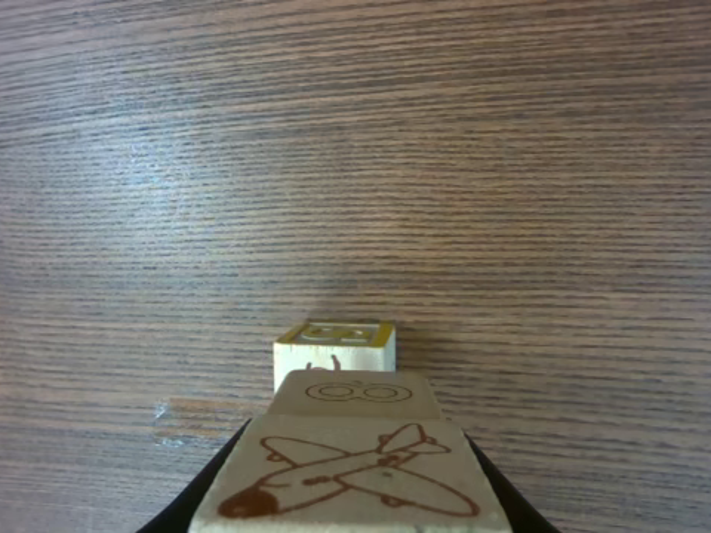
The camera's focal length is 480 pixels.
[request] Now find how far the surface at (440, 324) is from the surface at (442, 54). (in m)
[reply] roughly 0.081m
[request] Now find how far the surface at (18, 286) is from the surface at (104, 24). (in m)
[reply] roughly 0.098m
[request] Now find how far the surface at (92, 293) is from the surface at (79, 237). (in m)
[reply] roughly 0.020m
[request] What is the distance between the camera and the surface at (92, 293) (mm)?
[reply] I'd say 169mm.
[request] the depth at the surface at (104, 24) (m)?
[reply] It's about 0.158m away.
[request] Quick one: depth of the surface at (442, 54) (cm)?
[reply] The depth is 14.1cm.
